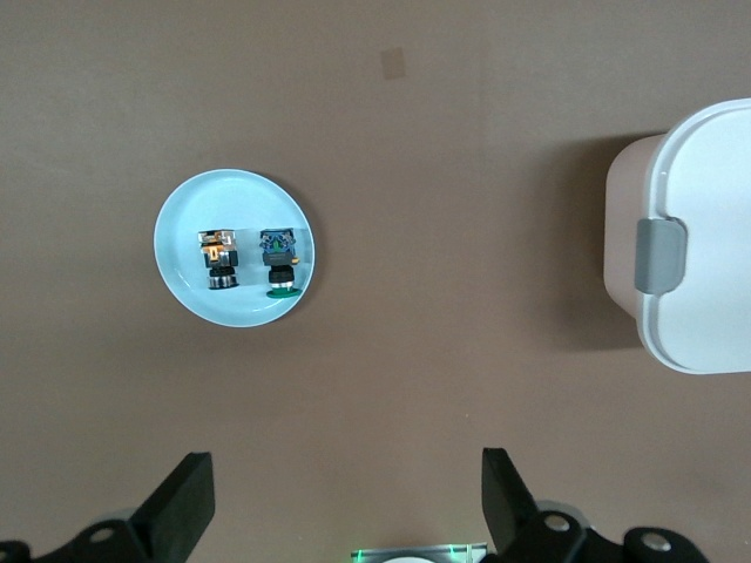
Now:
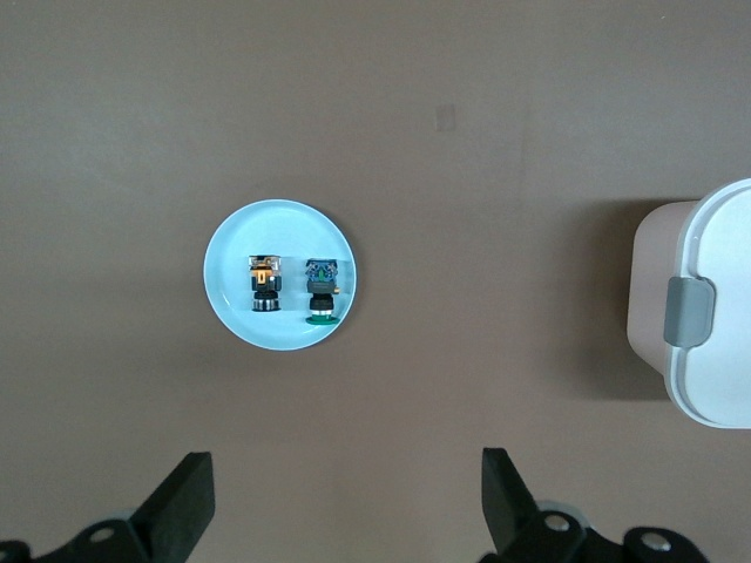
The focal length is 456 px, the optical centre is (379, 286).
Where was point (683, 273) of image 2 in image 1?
[651, 215]
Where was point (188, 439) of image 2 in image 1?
[165, 422]
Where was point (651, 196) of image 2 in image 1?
[623, 132]
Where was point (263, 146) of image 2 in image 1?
[200, 112]
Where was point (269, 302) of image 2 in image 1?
[225, 278]
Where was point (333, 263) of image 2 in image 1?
[289, 232]
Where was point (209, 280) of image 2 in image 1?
[162, 261]
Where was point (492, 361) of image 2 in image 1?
[465, 321]
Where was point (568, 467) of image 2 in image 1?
[552, 421]
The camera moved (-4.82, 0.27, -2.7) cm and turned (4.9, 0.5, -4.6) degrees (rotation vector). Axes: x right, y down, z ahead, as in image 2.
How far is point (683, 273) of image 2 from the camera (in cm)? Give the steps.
Same point in image 1: (651, 215)
Lens distortion: small
With the camera's turn undone = (651, 215) rotated by (-4.9, -0.5, 4.6) degrees = (647, 276)
Parallax in x = 647 − 683 = -36 px
Pixels from centre = 647 − 379 = 268 px
Depth = (focal length × move right − pixels from centre × move ahead) ÷ parallax = (456 × (-4.82) − 268 × (-2.7)) ÷ (-36) = (-2197.92 − (-723.6)) ÷ (-36) = -1474.32 ÷ (-36) = 41.0 cm
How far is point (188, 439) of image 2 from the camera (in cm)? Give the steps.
Same point in image 1: (165, 422)
Lens distortion: small
With the camera's turn undone = (165, 422) rotated by (-4.9, -0.5, 4.6) degrees = (142, 448)
Parallax in x = 142 − 188 = -46 px
Pixels from centre = 142 − 379 = -237 px
Depth = (focal length × move right − pixels from centre × move ahead) ÷ parallax = (456 × (-4.82) − (-237) × (-2.7)) ÷ (-46) = (-2197.92 − 639.9) ÷ (-46) = -2837.82 ÷ (-46) = 61.7 cm
